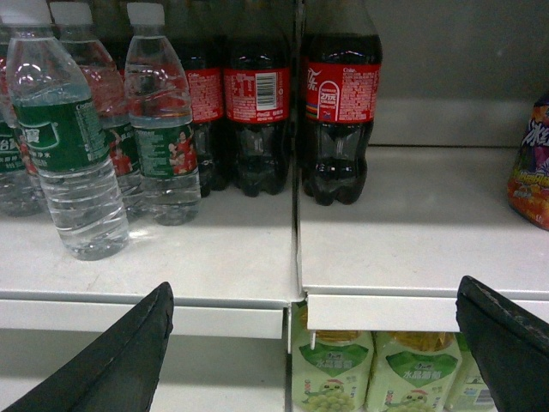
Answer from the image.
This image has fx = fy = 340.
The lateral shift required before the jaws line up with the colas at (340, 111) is 5 centimeters right.
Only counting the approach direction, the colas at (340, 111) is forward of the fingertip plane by 29 centimeters.
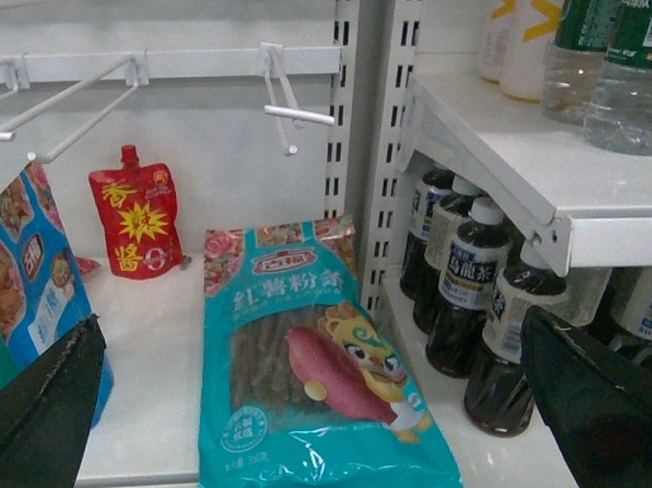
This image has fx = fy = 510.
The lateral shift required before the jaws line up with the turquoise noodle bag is 4 centimeters right.
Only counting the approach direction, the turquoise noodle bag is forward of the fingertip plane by 25 centimeters.
